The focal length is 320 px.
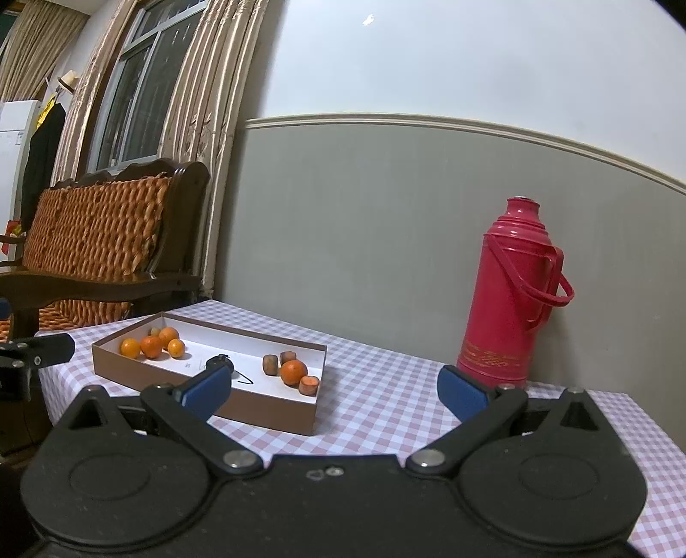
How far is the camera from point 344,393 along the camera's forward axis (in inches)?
18.87

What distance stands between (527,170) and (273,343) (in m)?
0.66

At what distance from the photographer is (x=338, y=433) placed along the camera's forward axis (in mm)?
369

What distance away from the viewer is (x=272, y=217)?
0.85 metres

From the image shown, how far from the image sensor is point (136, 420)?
7.5cm

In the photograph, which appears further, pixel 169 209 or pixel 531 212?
pixel 169 209

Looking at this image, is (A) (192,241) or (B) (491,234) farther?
(A) (192,241)

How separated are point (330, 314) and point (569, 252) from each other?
0.60m

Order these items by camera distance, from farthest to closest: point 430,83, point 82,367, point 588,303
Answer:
1. point 430,83
2. point 588,303
3. point 82,367

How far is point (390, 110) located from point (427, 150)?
158 mm

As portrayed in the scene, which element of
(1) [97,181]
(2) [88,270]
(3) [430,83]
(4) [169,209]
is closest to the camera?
(3) [430,83]

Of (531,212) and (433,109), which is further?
(433,109)

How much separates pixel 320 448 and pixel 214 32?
1.25 m

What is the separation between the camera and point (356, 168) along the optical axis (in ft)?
2.47

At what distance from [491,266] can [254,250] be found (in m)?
0.63

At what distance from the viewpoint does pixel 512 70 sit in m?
0.58

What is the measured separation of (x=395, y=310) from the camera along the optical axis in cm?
74.5

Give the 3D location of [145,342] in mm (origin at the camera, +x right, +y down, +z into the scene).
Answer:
(-304, 81, 437)

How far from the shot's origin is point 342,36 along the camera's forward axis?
74.4cm

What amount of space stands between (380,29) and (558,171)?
0.64 metres

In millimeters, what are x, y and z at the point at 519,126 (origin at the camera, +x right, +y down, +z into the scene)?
(437, -397, 603)

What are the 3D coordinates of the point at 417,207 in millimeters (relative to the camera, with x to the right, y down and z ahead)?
(183, -193, 705)

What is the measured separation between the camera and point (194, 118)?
2.744 ft
